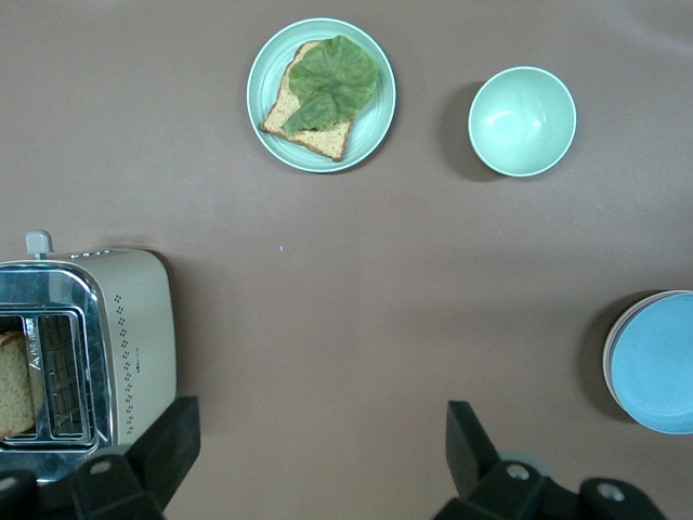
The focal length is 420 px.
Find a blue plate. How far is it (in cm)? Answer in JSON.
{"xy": [371, 125], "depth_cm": 57.4}
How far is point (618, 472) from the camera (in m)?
0.63
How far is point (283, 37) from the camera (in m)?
0.56
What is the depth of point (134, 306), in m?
0.50
